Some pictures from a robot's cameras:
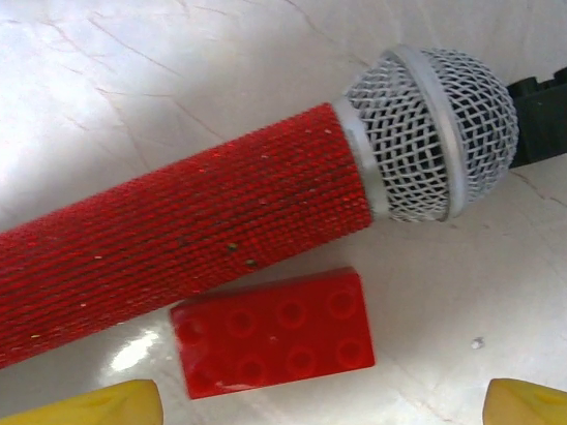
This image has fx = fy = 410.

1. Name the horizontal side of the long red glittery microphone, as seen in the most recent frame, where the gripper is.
right
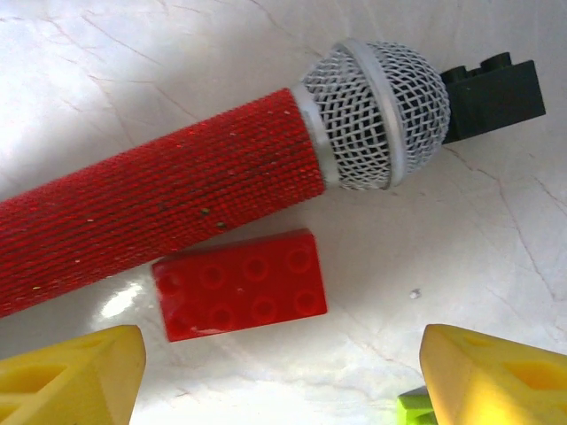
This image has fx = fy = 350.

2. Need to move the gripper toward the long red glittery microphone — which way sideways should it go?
left
